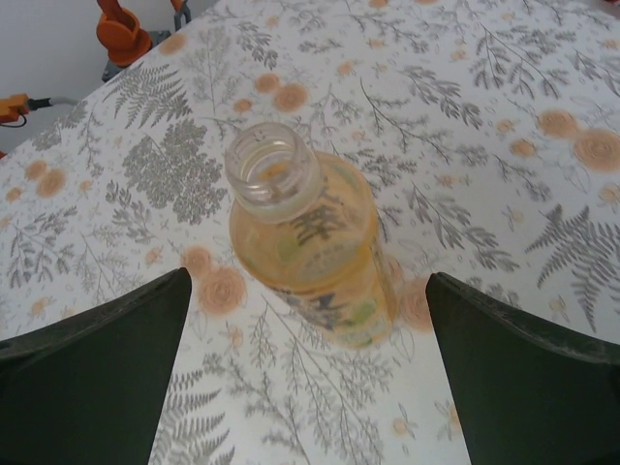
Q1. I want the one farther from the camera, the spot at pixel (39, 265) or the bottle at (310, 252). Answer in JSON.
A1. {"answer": "spot at pixel (39, 265)"}

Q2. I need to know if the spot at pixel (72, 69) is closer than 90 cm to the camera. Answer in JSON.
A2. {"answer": true}

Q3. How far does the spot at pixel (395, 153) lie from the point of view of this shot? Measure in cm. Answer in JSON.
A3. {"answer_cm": 35.5}

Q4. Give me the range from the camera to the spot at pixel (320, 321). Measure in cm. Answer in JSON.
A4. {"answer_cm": 19.9}

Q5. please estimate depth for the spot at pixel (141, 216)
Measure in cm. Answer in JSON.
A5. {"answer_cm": 39.9}

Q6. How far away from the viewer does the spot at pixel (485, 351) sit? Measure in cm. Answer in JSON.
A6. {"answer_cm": 10.0}

